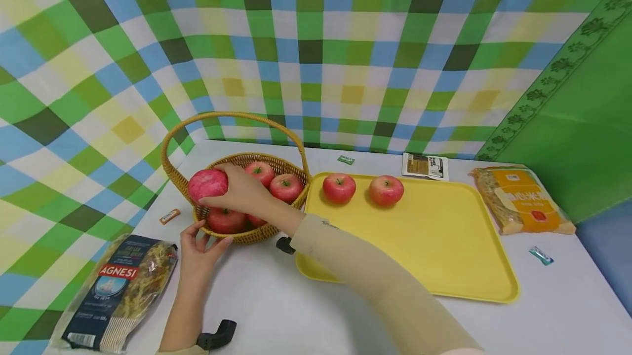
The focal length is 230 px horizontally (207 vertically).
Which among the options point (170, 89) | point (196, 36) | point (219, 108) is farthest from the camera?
point (219, 108)

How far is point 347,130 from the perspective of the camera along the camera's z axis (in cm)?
68.9

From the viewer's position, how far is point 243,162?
592 millimetres

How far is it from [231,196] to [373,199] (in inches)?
12.71

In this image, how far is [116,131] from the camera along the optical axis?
19.94 inches

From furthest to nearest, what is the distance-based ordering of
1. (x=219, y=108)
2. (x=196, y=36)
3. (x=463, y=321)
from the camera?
(x=219, y=108) → (x=196, y=36) → (x=463, y=321)

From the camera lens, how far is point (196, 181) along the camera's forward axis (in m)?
0.42

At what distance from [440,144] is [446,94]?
6.81 inches

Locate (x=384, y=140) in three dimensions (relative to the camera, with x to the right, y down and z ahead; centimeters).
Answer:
(21.9, -12.7, 69.5)

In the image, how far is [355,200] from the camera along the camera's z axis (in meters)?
0.59

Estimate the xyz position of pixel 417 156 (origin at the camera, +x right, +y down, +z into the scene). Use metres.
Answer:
(0.310, -0.073, 0.680)

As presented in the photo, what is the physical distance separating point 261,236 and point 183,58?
496 millimetres

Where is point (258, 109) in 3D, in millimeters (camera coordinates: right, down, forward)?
(-153, -218, 664)

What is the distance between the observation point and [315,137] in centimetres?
72.3

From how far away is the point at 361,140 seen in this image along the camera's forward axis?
702 millimetres

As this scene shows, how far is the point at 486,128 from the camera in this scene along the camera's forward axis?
24.09 inches

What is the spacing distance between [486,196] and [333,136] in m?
0.44

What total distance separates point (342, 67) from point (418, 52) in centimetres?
15.8

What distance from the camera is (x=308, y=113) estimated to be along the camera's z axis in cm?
64.6

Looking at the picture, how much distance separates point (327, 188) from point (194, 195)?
0.911 feet

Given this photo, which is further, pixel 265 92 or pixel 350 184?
pixel 265 92

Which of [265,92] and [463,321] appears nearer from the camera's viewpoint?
[463,321]

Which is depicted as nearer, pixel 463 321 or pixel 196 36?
pixel 463 321
